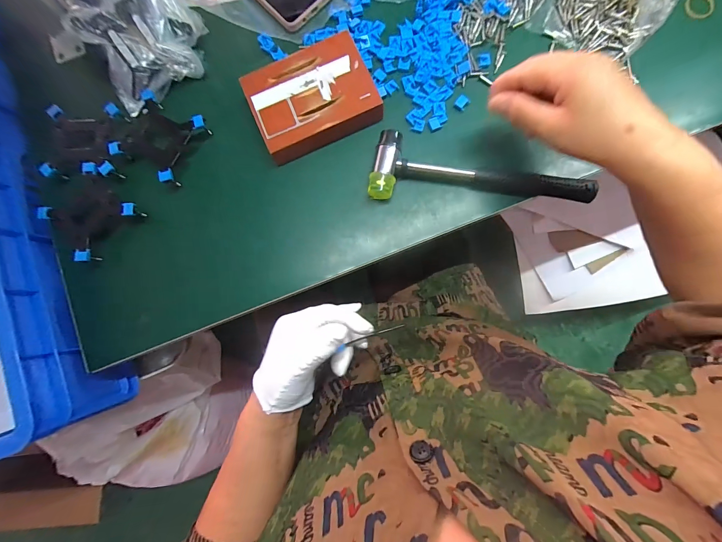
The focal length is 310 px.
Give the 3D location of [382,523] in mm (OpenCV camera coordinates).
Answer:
(13, 157, 192)

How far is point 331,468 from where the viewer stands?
0.248 meters

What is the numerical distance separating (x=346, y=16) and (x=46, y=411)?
561 millimetres

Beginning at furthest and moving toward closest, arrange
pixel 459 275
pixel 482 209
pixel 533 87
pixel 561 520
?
pixel 459 275 → pixel 482 209 → pixel 533 87 → pixel 561 520

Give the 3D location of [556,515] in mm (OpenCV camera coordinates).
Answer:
(99, 124, 157)

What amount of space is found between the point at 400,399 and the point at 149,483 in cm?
87.3

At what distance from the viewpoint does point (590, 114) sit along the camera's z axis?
0.791ft

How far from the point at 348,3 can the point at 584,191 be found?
36.2cm

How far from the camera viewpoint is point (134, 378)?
428 mm

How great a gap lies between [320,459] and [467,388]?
0.455ft

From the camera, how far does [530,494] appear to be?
17.0cm

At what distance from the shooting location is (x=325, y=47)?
0.360 meters

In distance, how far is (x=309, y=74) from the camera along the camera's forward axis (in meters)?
0.352

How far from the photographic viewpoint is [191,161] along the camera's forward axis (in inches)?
14.88

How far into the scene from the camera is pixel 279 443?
312 mm

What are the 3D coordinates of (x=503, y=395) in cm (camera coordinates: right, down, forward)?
(11.0, 9.6, 23.7)

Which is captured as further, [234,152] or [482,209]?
[234,152]

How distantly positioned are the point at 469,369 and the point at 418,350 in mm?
108

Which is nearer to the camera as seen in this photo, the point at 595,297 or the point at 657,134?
the point at 657,134

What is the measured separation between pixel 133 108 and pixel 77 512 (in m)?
1.078

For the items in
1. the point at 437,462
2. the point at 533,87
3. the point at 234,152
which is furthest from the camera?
the point at 234,152

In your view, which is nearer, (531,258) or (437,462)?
(437,462)

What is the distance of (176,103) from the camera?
0.391 metres
